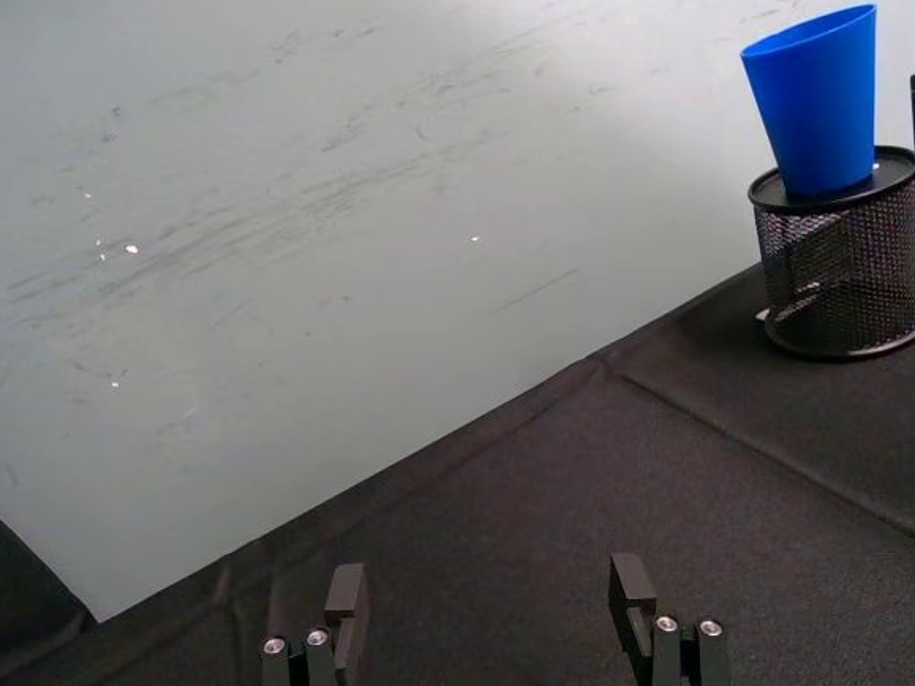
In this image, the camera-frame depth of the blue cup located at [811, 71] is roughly 30.6 cm.
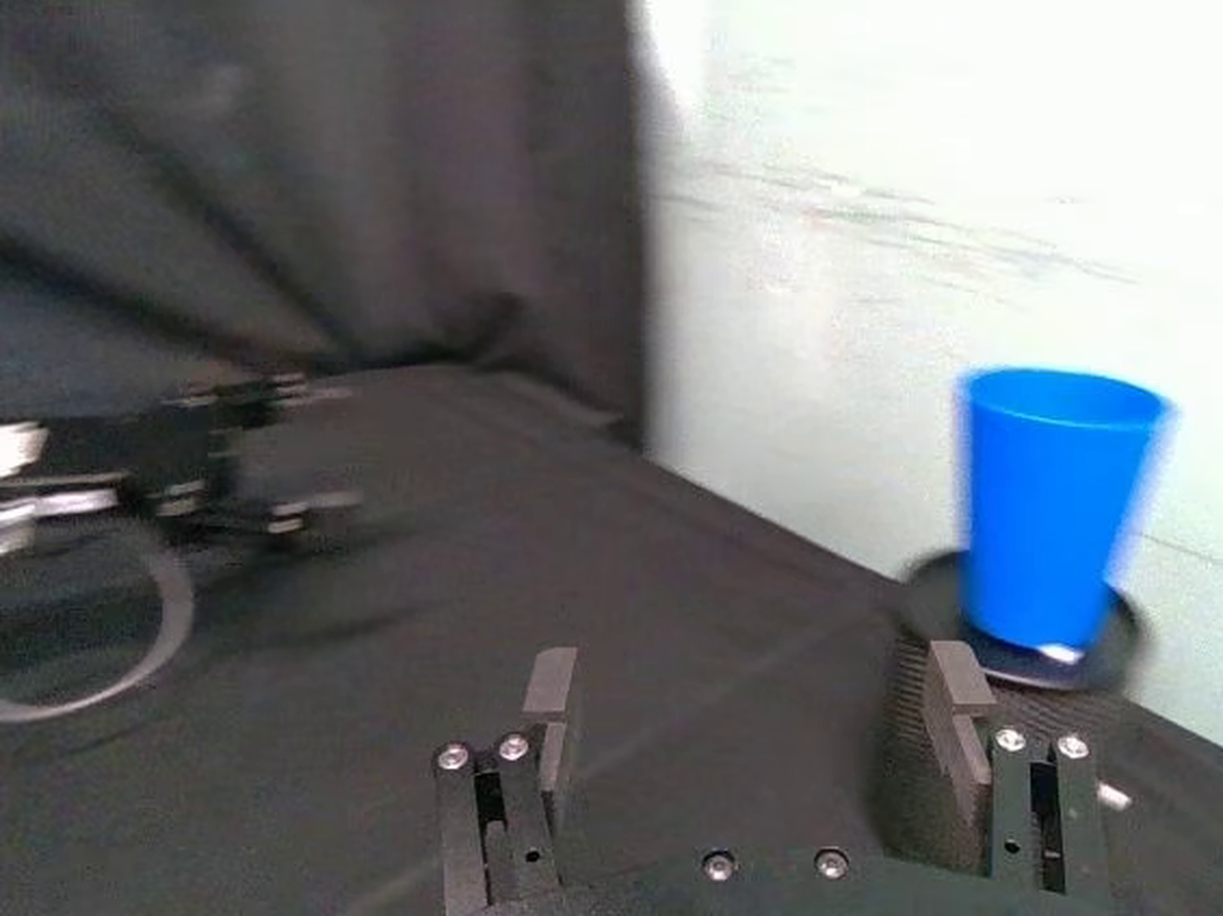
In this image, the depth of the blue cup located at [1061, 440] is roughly 24.5 cm.
